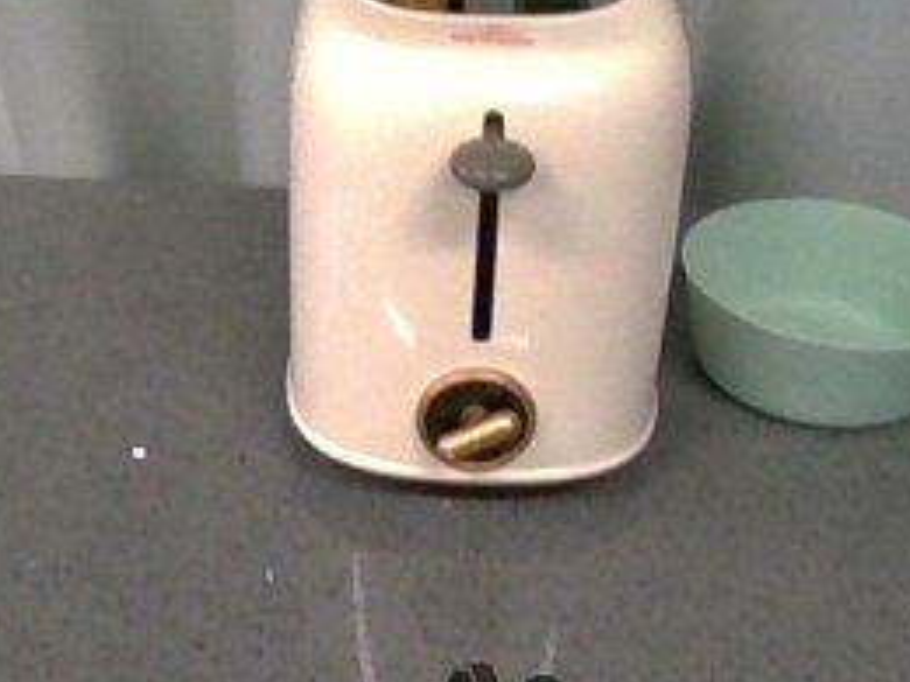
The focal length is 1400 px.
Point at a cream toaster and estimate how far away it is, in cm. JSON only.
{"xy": [484, 197], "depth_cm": 41.9}
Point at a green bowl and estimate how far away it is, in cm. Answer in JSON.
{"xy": [834, 313], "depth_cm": 60.5}
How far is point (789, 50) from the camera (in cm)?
66.1
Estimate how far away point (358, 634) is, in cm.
44.2
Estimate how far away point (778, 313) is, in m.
0.606
